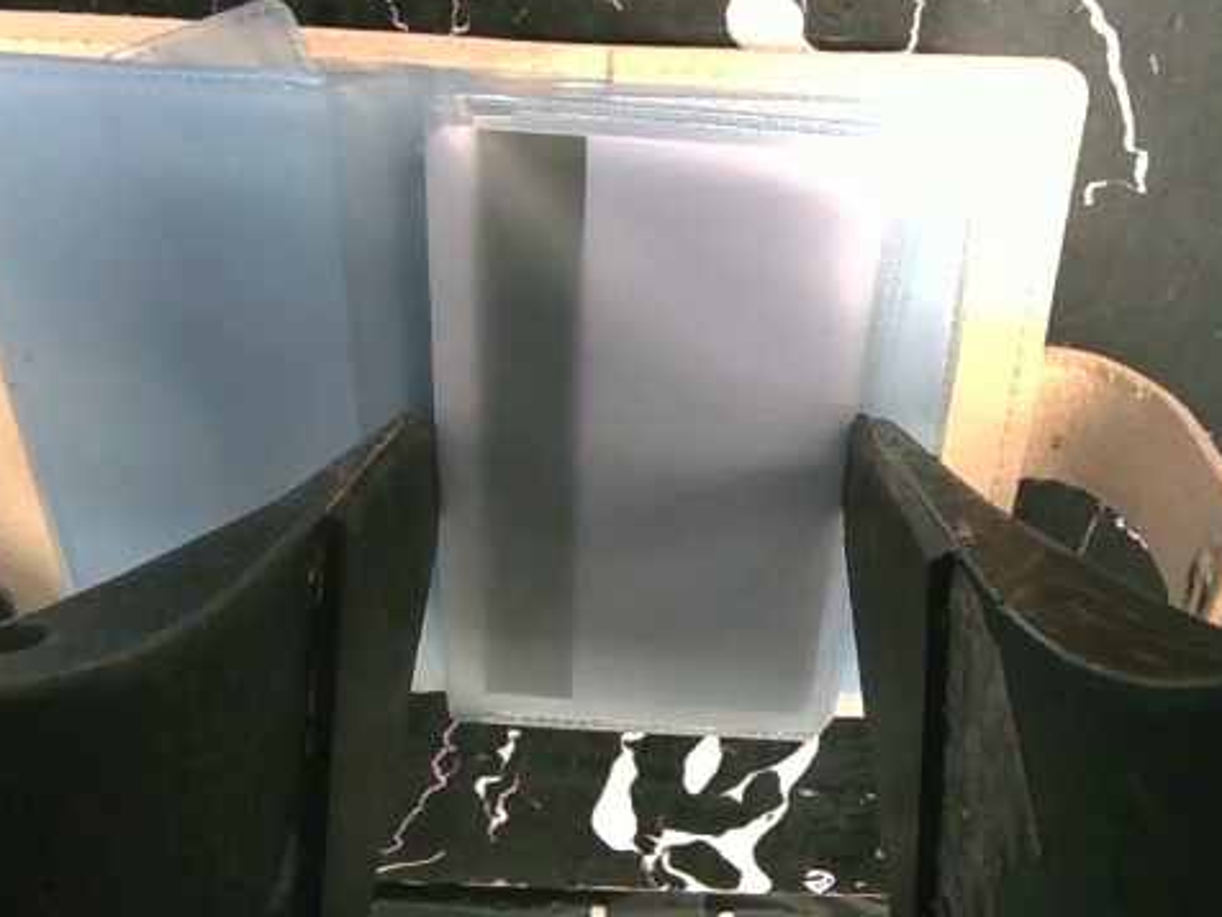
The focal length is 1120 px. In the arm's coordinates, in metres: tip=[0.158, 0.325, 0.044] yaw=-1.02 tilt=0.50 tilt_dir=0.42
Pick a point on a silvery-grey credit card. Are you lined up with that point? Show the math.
Silvery-grey credit card: at (686, 355)
Spot straight below the gripper: (638, 438)
Error right in the image ≈ 0.006 m
Error up in the image ≈ 0.012 m
Image right, in the arm's axes = (cos(yaw), sin(yaw)) = (cos(-1.02), sin(-1.02)) = (0.523, -0.852)
Image up, in the arm's axes = (-sin(yaw), cos(yaw)) = (0.852, 0.523)
Move = error right * image right + error up * image up = 0.006 * (0.523, -0.852) + 0.012 * (0.852, 0.523) = (0.013, 0.001) m
Target = tip + move = (0.158, 0.325) + (0.013, 0.001) = (0.171, 0.326) m
Length of the move = sqrt(0.013^2 + 0.001^2) = 0.013 m
Lined up (within 0.02 m)? 0.013 < 0.02, so yes
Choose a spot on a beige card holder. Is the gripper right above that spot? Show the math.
Beige card holder: at (1007, 199)
Spot straight below the gripper: (638, 438)
Error right in the image ≈ 0.054 m
Error up in the image ≈ 0.028 m
Image right, in the arm's axes = (cos(yaw), sin(yaw)) = (cos(-1.02), sin(-1.02)) = (0.523, -0.852)
Image up, in the arm's axes = (-sin(yaw), cos(yaw)) = (0.852, 0.523)
Move = error right * image right + error up * image up = 0.054 * (0.523, -0.852) + 0.028 * (0.852, 0.523) = (0.052, -0.031) m
Target = tip + move = (0.158, 0.325) + (0.052, -0.031) = (0.210, 0.294) m
Length of the move = sqrt(0.052^2 + (-0.031)^2) = 0.061 m
Lined up (within 0.02 m)? 0.061 >= 0.02, so no
